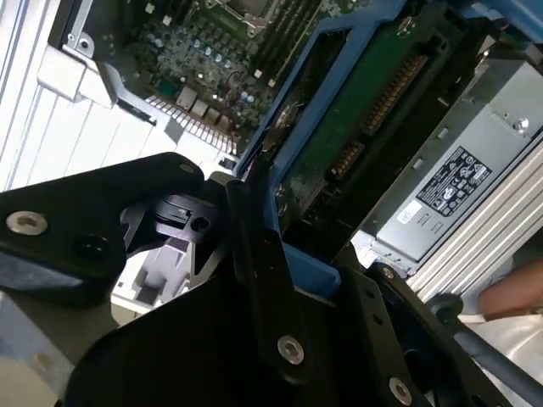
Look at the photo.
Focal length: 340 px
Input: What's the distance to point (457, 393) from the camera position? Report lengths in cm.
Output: 8.2 centimetres
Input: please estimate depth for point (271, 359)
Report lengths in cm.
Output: 6.1 centimetres
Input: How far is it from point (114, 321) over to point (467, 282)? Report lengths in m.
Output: 0.688 metres
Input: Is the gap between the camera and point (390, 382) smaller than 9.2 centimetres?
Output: yes
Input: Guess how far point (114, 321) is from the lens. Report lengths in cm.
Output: 6.7 centimetres
